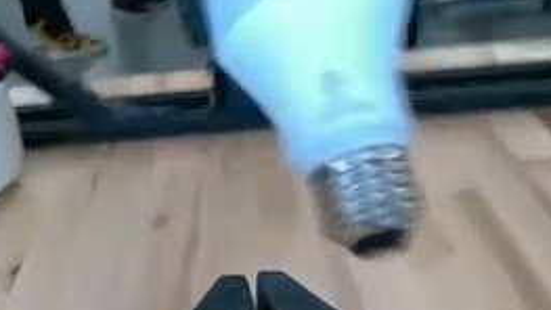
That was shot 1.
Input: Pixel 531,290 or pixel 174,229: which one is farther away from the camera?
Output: pixel 174,229
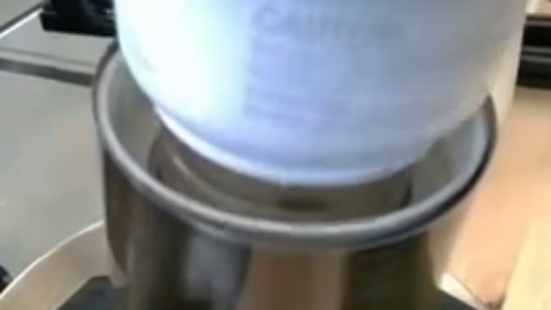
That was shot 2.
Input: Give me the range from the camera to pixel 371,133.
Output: roughly 6.1 centimeters
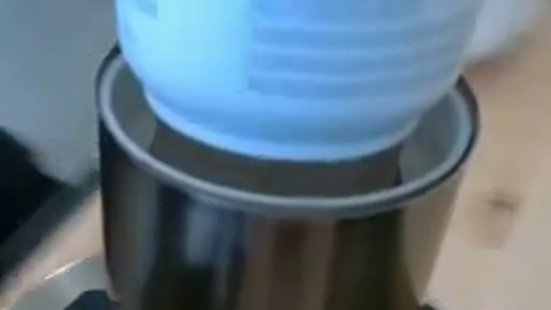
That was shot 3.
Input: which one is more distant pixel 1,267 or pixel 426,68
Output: pixel 1,267
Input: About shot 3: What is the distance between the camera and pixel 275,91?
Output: roughly 5.7 centimeters
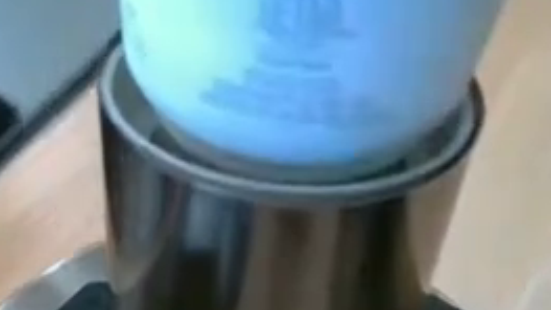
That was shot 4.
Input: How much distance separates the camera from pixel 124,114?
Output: roughly 6.5 centimeters
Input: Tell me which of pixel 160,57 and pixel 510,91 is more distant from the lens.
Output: pixel 510,91
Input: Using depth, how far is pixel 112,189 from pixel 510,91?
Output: roughly 26.2 centimeters
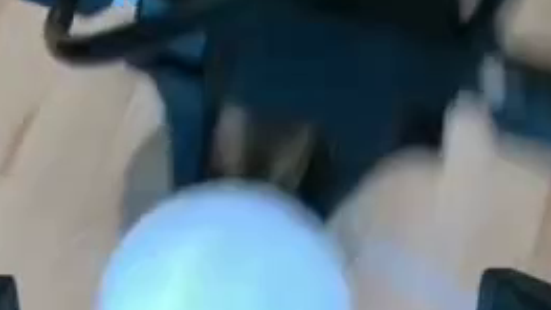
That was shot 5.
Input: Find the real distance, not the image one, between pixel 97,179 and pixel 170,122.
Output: roughly 12.8 centimeters
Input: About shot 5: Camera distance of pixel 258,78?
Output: roughly 15.5 centimeters
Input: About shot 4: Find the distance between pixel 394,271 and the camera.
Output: roughly 6.9 centimeters
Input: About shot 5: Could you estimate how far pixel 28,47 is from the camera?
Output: roughly 36.7 centimeters
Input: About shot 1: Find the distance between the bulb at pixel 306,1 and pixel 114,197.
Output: roughly 43.5 centimeters
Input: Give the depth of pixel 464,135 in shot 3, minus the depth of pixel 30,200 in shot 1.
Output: -50.2 centimeters
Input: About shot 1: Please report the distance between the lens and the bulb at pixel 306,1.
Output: roughly 16.4 centimeters
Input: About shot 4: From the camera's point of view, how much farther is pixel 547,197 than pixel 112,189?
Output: roughly 18.7 centimeters
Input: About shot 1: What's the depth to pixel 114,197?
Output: roughly 56.7 centimeters
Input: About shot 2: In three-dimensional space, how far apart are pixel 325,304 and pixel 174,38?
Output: roughly 2.9 centimeters
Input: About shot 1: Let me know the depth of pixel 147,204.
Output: roughly 55.3 centimeters
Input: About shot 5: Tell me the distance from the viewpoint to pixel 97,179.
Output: roughly 34.3 centimeters
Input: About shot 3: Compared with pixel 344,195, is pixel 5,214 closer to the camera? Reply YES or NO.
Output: NO
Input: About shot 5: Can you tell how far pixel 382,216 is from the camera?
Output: roughly 35.1 centimeters
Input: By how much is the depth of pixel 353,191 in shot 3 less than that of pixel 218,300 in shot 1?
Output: 2.9 centimeters
